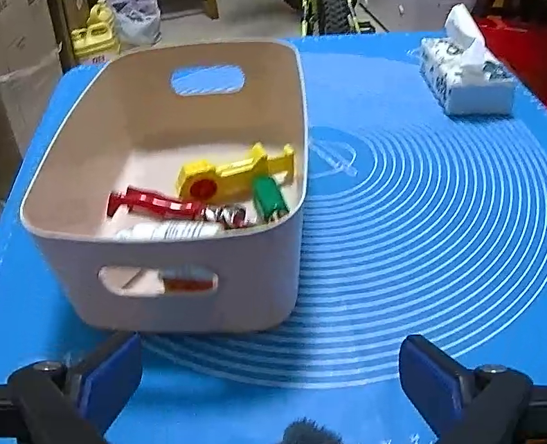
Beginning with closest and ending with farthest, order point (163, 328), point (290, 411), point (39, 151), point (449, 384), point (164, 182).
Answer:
point (449, 384), point (290, 411), point (163, 328), point (164, 182), point (39, 151)

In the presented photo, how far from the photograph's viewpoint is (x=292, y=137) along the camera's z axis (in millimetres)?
555

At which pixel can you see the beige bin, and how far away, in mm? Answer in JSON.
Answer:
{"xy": [176, 279], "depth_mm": 349}

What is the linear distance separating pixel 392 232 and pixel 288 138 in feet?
0.552

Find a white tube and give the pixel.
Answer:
(163, 232)

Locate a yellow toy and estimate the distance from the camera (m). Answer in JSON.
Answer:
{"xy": [235, 178], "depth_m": 0.489}

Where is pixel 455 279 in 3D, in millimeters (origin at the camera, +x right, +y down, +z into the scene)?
(155, 49, 417)

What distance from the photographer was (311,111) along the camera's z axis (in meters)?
0.636

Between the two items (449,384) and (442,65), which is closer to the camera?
(449,384)

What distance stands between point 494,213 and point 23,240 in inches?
18.59

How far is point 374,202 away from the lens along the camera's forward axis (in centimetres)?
49.6

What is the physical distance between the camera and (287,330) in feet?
1.280

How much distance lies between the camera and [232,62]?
0.533 metres

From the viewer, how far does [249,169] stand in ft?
1.597

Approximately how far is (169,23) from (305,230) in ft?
6.588

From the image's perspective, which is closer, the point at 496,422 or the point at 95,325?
the point at 496,422

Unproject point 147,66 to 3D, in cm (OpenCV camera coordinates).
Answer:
(-13.7, -16.9, 53.2)

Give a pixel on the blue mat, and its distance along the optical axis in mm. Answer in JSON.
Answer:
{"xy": [446, 216], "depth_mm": 476}

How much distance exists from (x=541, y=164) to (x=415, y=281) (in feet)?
0.812

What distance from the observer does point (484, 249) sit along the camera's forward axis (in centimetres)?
44.0

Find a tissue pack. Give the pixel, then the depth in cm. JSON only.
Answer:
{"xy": [471, 85], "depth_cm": 58.1}

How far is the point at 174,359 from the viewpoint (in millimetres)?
376
